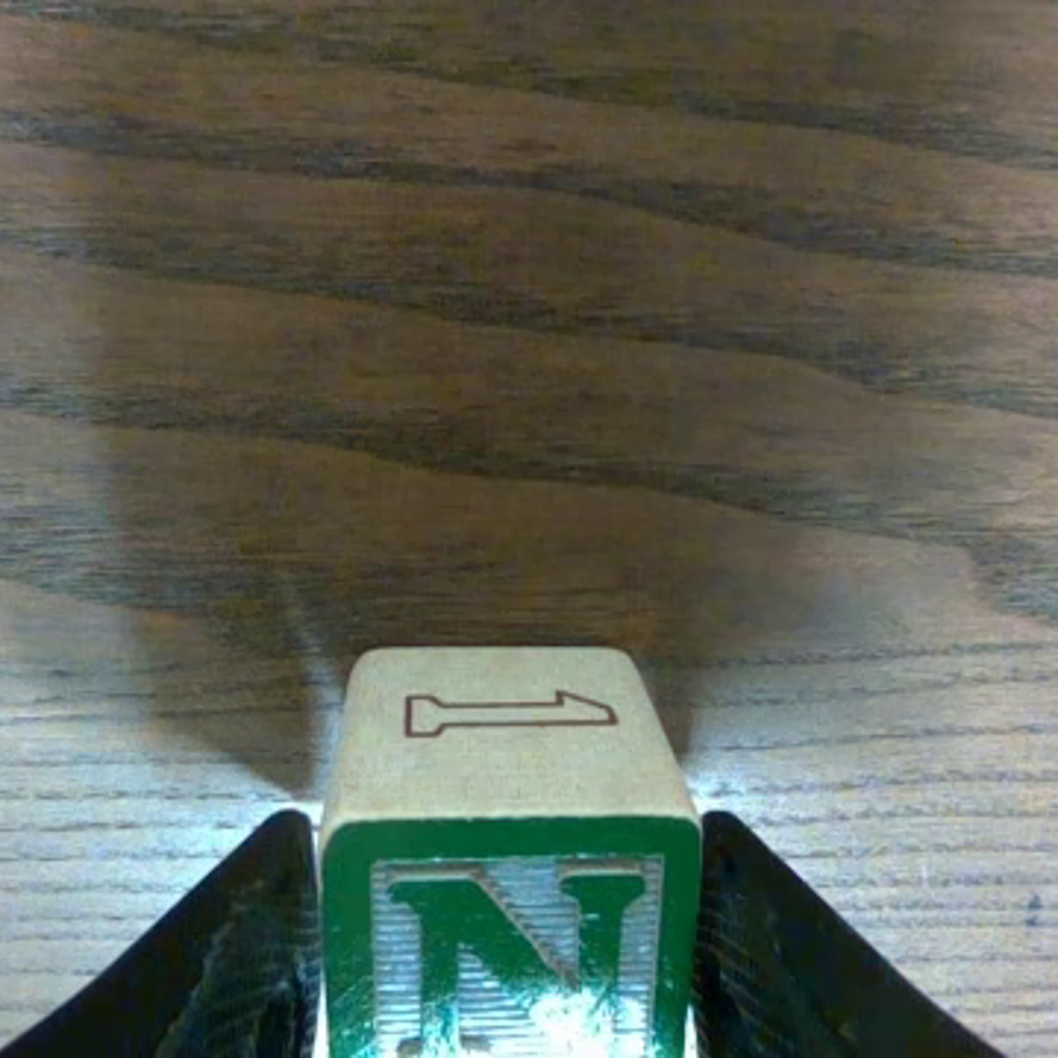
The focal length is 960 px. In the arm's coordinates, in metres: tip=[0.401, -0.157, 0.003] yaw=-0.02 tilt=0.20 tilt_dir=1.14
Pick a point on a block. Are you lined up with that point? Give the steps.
Block: pixel (506, 818)
Where the gripper would land: (481, 867)
Gap right in the image ≈ 0.001 m
Gap up in the image ≈ 0.018 m
Image right, in the arm's axes = (cos(yaw), sin(yaw)) = (cos(-0.02), sin(-0.02)) = (1.000, -0.020)
Image up, in the arm's axes = (-sin(yaw), cos(yaw)) = (0.020, 1.000)
Move = gap right × image right + gap up × image up = 0.001 × (1.000, -0.020) + 0.018 × (0.020, 1.000) = (0.001, 0.018) m
Target = tip + move = (0.401, -0.157) + (0.001, 0.018) = (0.402, -0.139) m
Distance to move = √(0.001² + 0.018²) = 0.018 m
Lined up (within 0.02 m)? 0.018 < 0.02, so yes
